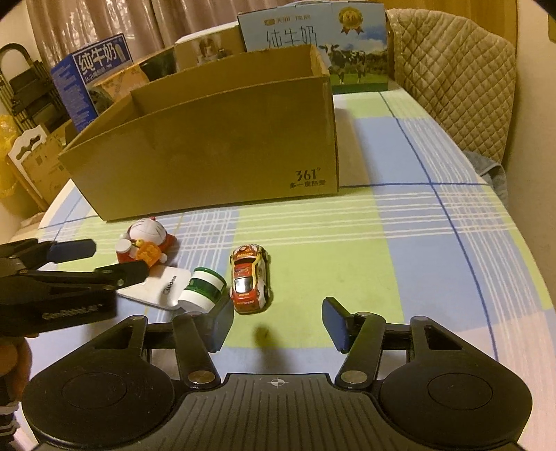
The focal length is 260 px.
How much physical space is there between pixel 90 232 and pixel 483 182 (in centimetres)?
54.6

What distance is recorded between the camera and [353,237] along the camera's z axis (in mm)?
229

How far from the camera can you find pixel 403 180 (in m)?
0.265

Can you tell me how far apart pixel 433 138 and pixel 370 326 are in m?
0.345

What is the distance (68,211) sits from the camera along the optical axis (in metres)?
0.379

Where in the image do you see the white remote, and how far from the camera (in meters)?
[163,286], 0.213 meters

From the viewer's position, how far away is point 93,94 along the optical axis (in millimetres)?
403

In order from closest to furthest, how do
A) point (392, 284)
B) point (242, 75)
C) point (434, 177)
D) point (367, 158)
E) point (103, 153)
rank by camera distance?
1. point (392, 284)
2. point (103, 153)
3. point (434, 177)
4. point (367, 158)
5. point (242, 75)

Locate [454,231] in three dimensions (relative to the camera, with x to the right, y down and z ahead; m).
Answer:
(0.169, -0.008, 0.208)

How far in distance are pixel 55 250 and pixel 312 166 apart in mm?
256

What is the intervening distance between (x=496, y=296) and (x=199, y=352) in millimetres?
224

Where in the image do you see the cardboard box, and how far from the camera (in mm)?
(215, 152), 231 mm

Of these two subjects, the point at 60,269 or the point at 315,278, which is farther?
the point at 60,269

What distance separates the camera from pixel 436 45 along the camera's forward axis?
0.391 metres

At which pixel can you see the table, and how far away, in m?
[399, 243], 0.215 m

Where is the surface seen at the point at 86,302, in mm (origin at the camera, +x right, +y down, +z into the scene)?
(-111, 36, 117)

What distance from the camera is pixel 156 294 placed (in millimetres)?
209

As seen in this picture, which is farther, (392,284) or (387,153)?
(387,153)

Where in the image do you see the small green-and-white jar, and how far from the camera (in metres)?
(203, 289), 0.189 metres

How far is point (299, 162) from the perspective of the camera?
23.7 centimetres

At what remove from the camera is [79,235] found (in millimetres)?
319
